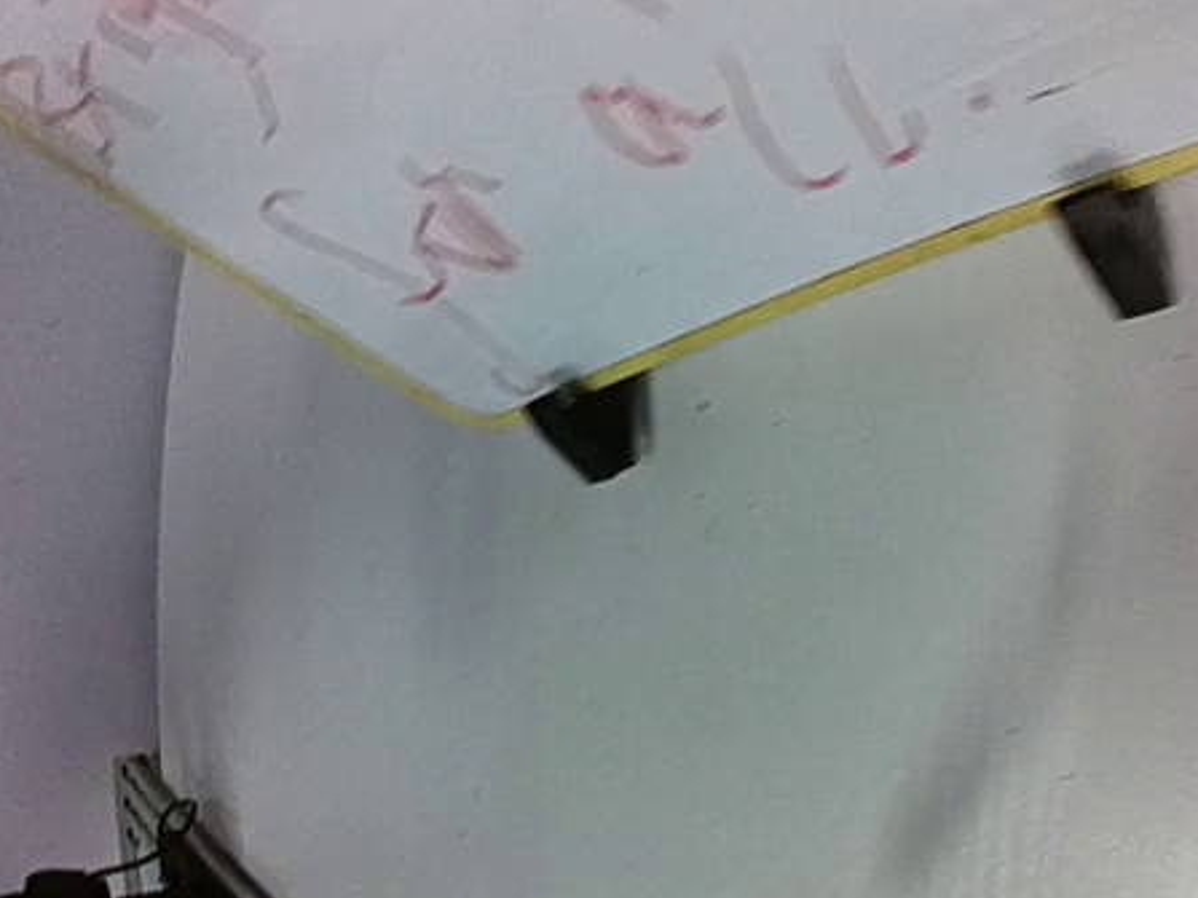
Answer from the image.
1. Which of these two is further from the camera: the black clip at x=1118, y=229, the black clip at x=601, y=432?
The black clip at x=601, y=432
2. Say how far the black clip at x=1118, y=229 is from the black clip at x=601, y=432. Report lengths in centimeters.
About 15.1 centimetres
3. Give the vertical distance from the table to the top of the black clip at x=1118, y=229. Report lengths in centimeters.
About 2.9 centimetres
